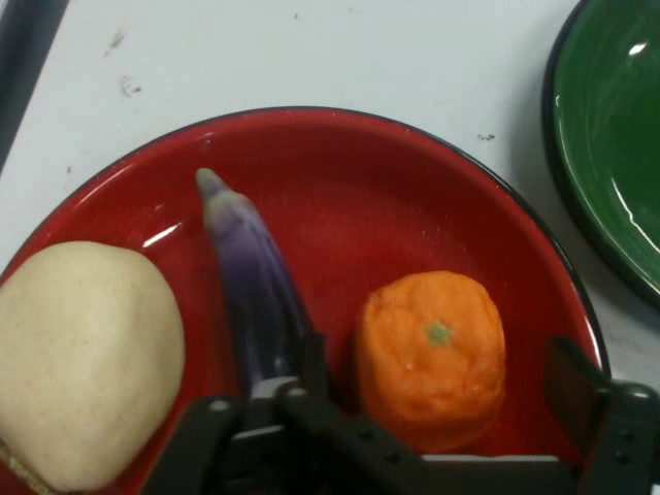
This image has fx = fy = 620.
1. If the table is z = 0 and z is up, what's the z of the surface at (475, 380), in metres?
It's 0.044m up.
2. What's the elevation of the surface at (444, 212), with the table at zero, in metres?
It's 0.017m up.
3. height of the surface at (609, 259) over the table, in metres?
Its height is 0.031m.
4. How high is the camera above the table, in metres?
It's 0.253m up.
